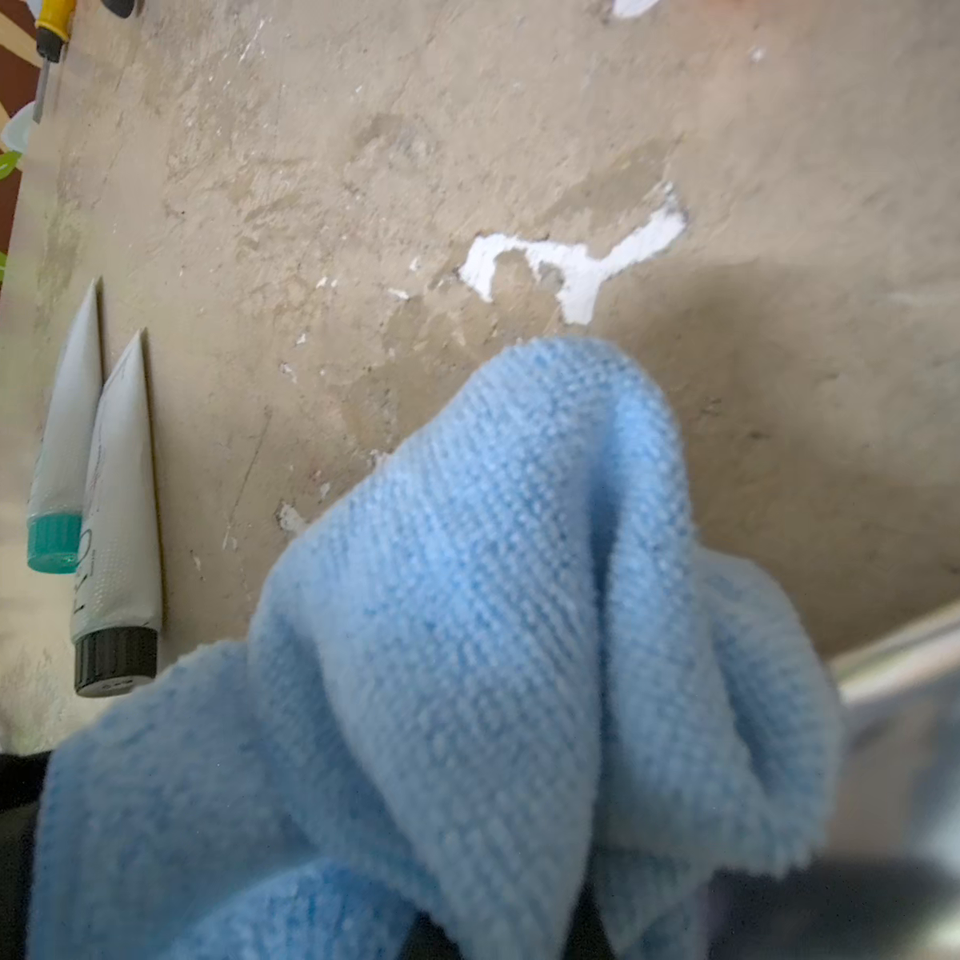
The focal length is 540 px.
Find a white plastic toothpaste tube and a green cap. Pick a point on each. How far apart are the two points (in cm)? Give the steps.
White plastic toothpaste tube: pixel (116, 614), depth ≈ 21.6 cm
Green cap: pixel (58, 528), depth ≈ 25.7 cm
Difference across the image ≈ 6.4 cm
Depth difference = 25.7 - 21.6 = 4.1 cm
Distance = √(difference across the image² + depth difference²) = √(6.4² + 4.1²) = 7.6 cm
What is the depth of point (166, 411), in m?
0.256
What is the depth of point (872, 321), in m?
0.095
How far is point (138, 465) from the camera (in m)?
0.249
